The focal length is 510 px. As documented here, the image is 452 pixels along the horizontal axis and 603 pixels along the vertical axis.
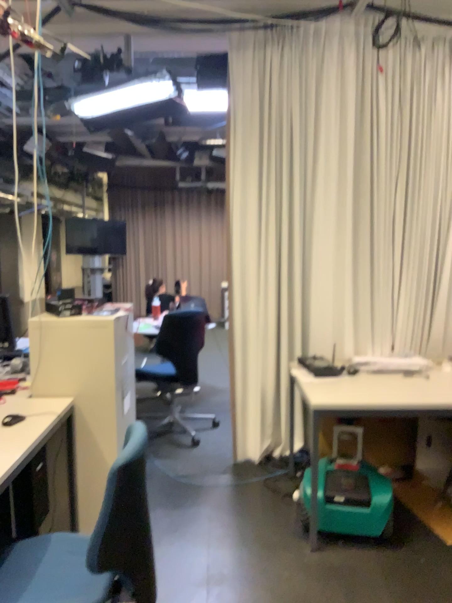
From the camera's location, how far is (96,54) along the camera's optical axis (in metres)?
3.12

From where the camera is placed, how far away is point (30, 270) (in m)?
2.47

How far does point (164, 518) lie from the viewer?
272cm

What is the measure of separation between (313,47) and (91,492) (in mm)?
2877

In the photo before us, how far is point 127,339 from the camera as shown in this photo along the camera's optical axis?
9.37ft

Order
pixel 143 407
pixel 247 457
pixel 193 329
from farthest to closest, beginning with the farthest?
pixel 143 407, pixel 193 329, pixel 247 457

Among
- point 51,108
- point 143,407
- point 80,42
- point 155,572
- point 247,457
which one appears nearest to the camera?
point 155,572

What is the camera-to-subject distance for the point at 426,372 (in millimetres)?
2887

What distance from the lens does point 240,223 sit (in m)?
3.22

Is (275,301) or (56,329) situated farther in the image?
(275,301)

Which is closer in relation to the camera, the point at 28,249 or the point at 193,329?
the point at 28,249

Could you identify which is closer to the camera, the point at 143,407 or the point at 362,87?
the point at 362,87

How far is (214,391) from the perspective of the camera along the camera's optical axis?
193 inches

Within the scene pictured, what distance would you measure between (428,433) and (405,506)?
1.75 ft

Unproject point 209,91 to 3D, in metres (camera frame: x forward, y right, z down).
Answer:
(3.49, -0.12, -1.43)

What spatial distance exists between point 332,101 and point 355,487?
7.43ft

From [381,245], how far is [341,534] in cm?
174

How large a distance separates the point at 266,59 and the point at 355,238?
124cm

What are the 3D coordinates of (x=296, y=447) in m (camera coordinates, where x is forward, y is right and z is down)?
(3.41, 0.47, 1.00)

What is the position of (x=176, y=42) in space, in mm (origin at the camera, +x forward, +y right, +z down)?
(3271, -326, -1664)

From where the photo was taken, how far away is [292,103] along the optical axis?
10.3ft

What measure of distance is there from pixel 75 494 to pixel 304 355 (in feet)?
5.32

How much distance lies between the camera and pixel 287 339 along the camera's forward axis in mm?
3336
